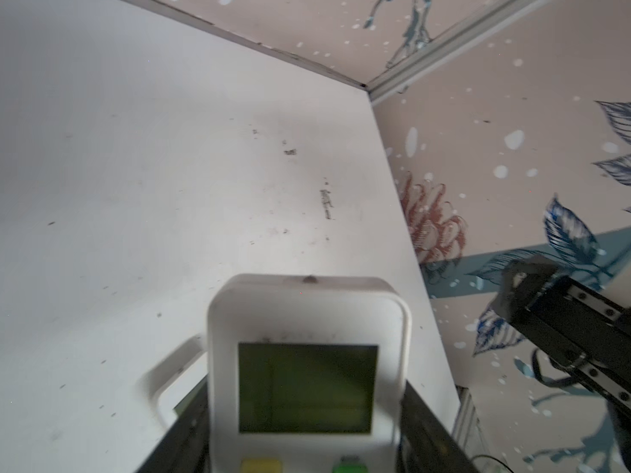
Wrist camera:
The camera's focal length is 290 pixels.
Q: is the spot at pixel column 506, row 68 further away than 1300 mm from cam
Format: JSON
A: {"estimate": false}
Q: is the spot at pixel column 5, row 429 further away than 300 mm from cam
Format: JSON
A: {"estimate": false}
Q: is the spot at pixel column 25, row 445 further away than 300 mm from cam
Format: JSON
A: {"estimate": false}
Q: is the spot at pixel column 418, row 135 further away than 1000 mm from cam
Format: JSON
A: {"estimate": false}
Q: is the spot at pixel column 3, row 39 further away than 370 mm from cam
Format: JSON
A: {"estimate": false}
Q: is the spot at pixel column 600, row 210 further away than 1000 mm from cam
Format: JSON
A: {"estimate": false}
